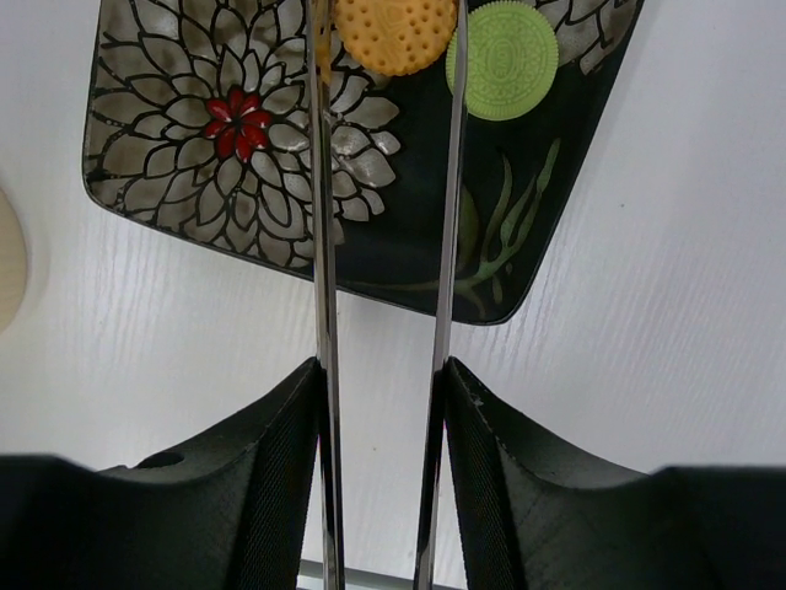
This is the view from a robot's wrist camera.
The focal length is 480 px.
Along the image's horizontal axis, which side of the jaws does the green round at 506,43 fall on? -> right
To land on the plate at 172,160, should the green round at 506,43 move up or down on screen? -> down
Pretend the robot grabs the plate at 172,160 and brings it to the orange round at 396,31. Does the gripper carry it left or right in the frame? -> right
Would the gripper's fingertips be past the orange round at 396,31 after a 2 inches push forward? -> No
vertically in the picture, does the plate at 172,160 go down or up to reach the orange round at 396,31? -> up
